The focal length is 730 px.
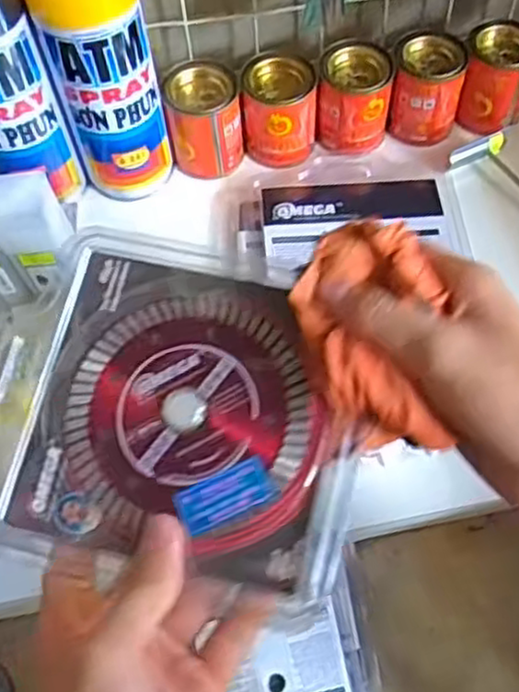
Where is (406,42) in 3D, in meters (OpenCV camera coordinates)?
(0.111, -0.230, 0.542)

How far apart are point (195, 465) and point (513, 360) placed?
0.142 metres

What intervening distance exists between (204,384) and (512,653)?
0.562 m

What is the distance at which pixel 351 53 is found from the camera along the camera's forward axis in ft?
1.768

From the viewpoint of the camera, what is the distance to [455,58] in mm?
539

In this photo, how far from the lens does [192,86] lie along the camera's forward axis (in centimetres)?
53.4

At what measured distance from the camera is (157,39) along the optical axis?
0.575 m

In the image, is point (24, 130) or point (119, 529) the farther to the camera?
point (24, 130)

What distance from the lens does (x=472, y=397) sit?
28.0 centimetres

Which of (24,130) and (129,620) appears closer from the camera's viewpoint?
(129,620)

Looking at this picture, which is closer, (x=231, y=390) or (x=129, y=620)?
(x=129, y=620)

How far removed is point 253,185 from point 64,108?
143 mm

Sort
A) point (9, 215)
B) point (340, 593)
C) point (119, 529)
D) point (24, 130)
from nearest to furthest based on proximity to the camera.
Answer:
1. point (119, 529)
2. point (9, 215)
3. point (24, 130)
4. point (340, 593)

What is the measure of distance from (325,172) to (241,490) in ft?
1.038

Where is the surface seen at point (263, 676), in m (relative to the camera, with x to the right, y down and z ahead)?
(0.004, 0.309, 0.681)

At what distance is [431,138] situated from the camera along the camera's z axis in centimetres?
57.3

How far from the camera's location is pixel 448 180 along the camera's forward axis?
1.795 ft

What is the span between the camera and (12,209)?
436 millimetres

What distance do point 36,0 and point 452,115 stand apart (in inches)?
12.55

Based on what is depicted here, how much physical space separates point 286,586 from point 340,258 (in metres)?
0.141

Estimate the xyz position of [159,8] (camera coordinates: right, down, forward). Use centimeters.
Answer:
(-7.5, -25.4, 54.7)

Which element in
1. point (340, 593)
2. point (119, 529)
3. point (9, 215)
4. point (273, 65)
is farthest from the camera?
point (340, 593)

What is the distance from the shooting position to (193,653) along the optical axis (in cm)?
30.8
